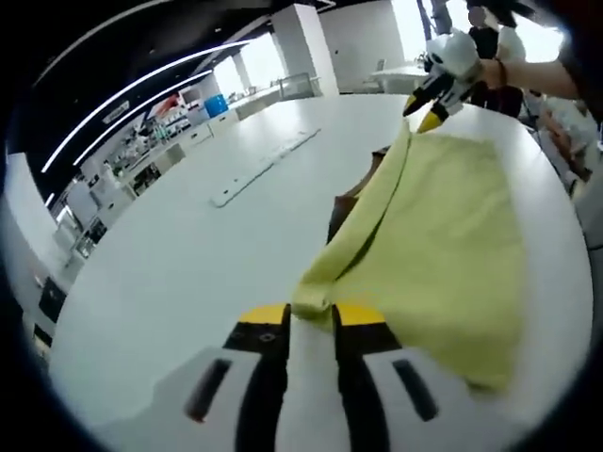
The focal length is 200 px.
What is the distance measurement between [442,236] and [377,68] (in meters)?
3.36

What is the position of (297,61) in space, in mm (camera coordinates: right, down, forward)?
(-247, -3340, 3092)

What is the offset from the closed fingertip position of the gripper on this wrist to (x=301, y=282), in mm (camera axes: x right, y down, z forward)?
(-3, -2, 34)

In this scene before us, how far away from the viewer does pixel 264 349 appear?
69mm

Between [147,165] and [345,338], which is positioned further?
[147,165]

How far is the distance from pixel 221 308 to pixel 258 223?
0.382ft

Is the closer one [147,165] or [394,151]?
[394,151]

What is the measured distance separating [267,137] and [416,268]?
493mm

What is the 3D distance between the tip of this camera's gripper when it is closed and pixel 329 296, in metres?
0.03

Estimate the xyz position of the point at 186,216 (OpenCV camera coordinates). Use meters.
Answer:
(-0.232, -0.014, 0.324)

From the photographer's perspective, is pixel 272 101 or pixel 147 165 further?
pixel 272 101

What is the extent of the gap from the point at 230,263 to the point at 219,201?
0.476 feet

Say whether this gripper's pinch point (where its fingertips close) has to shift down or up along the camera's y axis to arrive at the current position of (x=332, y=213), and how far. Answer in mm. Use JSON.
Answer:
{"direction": "up", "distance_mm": 62}

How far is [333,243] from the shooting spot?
0.17 m

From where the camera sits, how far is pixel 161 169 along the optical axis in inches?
131.21

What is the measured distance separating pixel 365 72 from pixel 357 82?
0.32 metres

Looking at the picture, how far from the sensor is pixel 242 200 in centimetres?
30.2

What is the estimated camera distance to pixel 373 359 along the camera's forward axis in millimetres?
61

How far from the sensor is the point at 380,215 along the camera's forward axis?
195 millimetres

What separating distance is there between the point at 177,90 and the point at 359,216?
662.4 cm

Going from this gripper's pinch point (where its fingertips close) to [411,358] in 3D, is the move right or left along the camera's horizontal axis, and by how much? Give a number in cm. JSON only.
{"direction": "right", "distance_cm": 4.3}

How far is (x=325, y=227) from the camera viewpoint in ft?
0.69

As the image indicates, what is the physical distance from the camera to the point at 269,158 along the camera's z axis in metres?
0.38

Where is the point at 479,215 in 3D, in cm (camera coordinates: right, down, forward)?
(18.3, -0.9, 15.7)

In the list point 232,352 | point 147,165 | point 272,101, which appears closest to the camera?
point 232,352

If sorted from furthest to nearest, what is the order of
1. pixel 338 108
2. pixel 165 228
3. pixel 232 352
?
pixel 338 108, pixel 165 228, pixel 232 352

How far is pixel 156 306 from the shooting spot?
186mm
